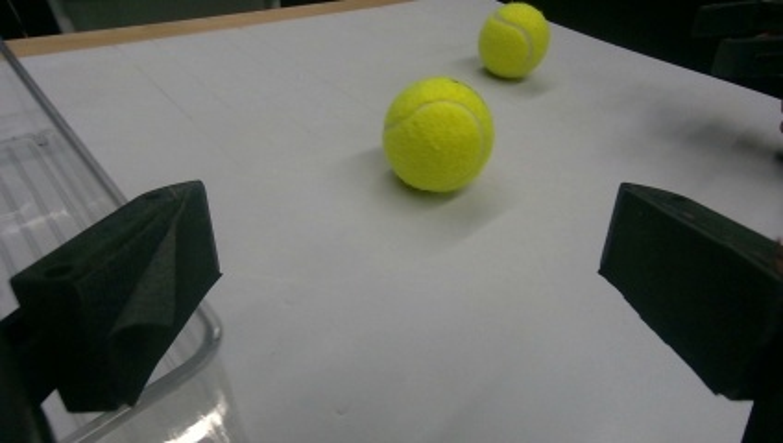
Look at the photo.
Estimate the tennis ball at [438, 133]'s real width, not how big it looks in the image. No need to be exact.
About 6cm.
